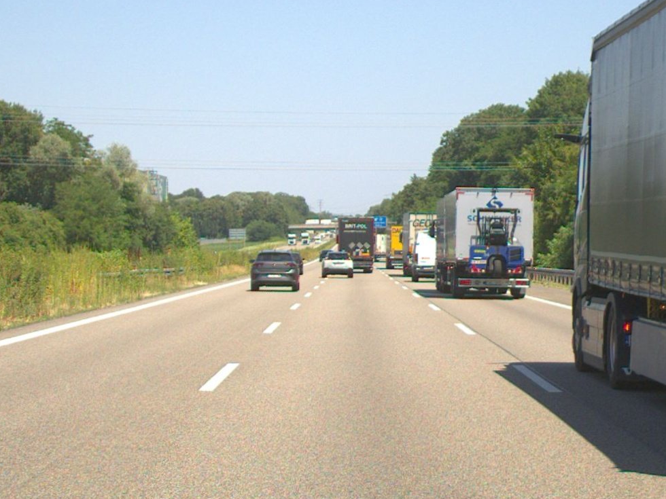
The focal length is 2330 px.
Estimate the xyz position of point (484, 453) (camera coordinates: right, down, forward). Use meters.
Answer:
(1.17, 1.57, 18.03)

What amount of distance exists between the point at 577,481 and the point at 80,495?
3.42m

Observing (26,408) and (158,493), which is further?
(26,408)

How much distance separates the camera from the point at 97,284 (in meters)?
64.1

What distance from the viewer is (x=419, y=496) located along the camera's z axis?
1474 centimetres

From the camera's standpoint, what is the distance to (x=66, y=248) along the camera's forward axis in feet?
217

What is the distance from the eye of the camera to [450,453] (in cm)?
1769

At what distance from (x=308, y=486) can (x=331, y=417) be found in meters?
6.31

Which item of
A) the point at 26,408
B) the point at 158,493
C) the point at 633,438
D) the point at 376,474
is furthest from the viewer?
the point at 26,408

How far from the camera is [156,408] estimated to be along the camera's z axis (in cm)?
2269

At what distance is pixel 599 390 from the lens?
26.1 meters

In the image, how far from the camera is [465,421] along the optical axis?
21.1 m

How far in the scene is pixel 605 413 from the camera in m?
22.6

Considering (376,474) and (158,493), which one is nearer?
(158,493)

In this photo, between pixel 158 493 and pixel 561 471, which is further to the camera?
pixel 561 471

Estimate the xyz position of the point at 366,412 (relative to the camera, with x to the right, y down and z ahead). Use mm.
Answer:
(317, 1537, 22099)

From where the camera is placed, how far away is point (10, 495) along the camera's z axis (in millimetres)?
14662

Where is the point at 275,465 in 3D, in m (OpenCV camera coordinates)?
(-0.42, 1.55, 16.84)

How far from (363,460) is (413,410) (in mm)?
5462

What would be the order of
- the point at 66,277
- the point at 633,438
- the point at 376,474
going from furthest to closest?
the point at 66,277 → the point at 633,438 → the point at 376,474

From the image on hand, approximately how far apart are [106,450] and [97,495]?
319cm

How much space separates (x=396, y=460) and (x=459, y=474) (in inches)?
43.5

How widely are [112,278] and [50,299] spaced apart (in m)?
13.6
